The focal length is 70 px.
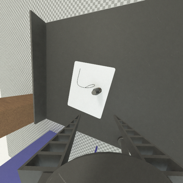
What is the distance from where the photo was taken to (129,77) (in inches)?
18.61

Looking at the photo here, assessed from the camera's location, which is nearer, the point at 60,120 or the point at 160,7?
the point at 160,7

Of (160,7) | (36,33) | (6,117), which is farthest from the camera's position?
(6,117)

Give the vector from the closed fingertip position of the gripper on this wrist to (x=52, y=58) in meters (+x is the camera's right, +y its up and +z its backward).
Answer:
(-0.413, 0.397, -0.537)

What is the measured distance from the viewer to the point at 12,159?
4.334 ft

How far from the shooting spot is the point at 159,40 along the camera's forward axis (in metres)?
0.396

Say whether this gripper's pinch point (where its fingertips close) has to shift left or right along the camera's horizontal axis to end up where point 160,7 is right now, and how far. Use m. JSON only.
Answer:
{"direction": "right", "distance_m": 0.384}

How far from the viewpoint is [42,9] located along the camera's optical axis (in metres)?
1.659

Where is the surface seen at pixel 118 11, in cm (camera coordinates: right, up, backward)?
(18.3, 54.4, -44.6)

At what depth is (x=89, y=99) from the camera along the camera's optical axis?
0.600 m

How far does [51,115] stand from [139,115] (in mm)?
901

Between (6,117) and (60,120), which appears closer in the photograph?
(60,120)

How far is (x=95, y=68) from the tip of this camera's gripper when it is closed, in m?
0.469

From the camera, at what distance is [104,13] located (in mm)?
475

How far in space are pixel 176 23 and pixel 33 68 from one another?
1079mm

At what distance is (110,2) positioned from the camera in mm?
1161

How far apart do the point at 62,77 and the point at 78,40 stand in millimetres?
361

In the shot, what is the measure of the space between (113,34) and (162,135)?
2.567 feet

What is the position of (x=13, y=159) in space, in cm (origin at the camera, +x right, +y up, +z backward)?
(-156.2, -137.2, -131.9)

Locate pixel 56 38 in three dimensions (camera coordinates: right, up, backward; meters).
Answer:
(-0.336, 0.513, -0.636)

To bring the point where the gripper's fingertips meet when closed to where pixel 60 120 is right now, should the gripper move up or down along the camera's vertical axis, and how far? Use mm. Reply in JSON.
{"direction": "down", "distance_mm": 276}

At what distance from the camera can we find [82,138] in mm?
1744

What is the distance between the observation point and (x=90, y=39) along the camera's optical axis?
53.2cm

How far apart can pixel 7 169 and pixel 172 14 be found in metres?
2.800

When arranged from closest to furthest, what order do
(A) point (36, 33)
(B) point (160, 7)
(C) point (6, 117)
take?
(B) point (160, 7) → (A) point (36, 33) → (C) point (6, 117)

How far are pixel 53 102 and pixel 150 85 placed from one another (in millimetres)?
914
